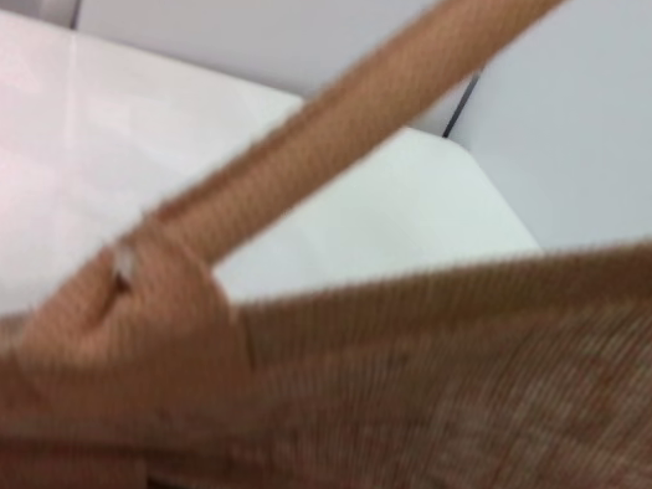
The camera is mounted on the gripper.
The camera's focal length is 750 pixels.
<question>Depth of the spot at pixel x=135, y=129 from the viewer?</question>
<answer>Around 54.5 centimetres.</answer>
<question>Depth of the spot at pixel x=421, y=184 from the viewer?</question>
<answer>Around 65.9 centimetres.</answer>
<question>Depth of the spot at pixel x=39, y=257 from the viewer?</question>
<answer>Around 39.5 centimetres.</answer>
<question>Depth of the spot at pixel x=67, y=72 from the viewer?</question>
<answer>Around 57.6 centimetres.</answer>
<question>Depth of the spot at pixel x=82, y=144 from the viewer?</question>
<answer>Around 50.0 centimetres.</answer>
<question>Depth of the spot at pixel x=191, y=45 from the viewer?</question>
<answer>Around 68.3 centimetres.</answer>
